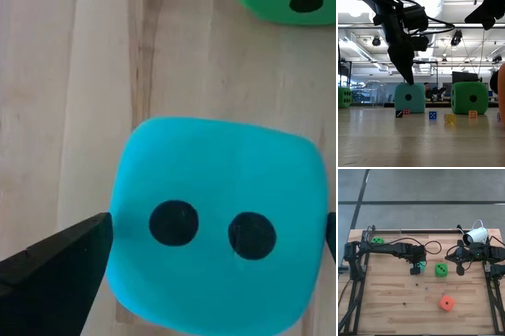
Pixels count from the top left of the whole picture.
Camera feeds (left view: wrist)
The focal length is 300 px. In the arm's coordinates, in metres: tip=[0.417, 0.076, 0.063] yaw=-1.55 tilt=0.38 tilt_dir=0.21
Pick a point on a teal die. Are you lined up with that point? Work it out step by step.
Teal die: pixel (218, 160)
Where the gripper would land: (221, 223)
Error right in the picture ~ -0.002 m
Error up in the picture ~ 0.023 m
Picture right, in the arm's axes = (cos(yaw), sin(yaw)) = (cos(-1.55), sin(-1.55)) = (0.021, -1.000)
Picture up, in the arm's axes = (-sin(yaw), cos(yaw)) = (1.000, 0.021)
Move = error right * picture right + error up * picture up = -0.002 * (0.021, -1.000) + 0.023 * (1.000, 0.021) = (0.023, 0.002) m
Target = tip + move = (0.417, 0.076) + (0.023, 0.002) = (0.440, 0.078) m
Distance to move = sqrt(0.023**2 + 0.002**2) = 0.023 m
Lined up (within 0.02 m)? 0.023 >= 0.02, so no
